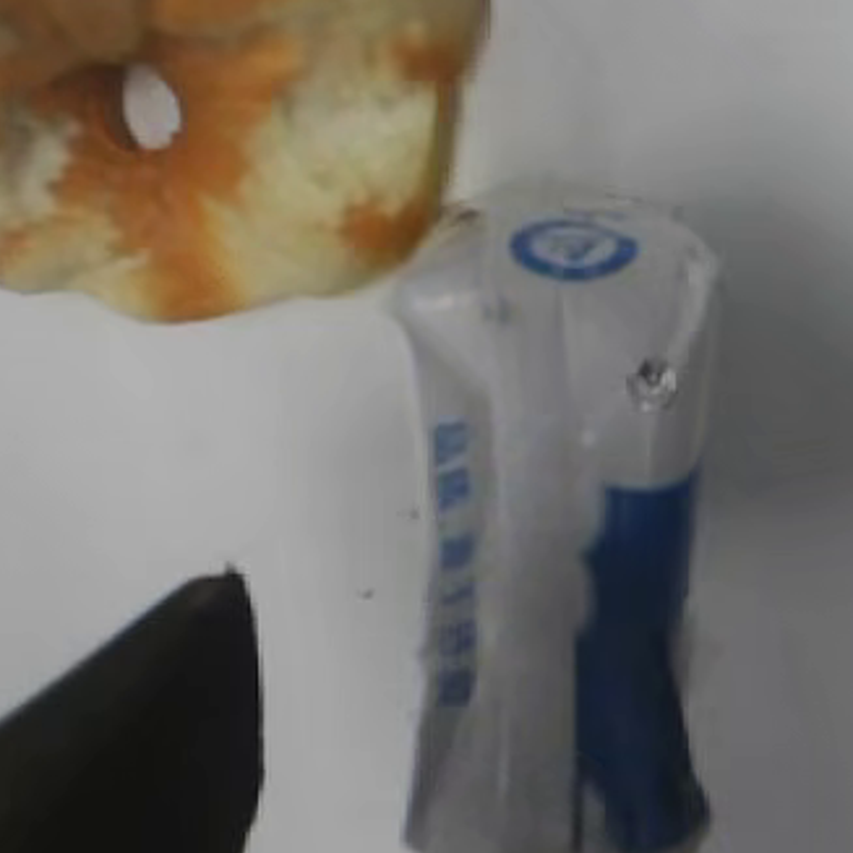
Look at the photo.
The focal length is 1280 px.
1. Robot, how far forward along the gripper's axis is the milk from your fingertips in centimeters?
1.4 centimeters
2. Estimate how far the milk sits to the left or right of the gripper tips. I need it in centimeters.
left by 0.7 centimeters
